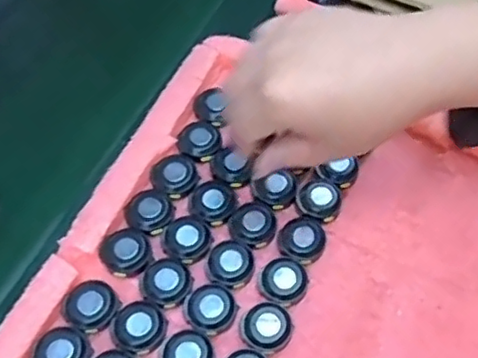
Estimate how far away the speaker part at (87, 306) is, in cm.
37.2
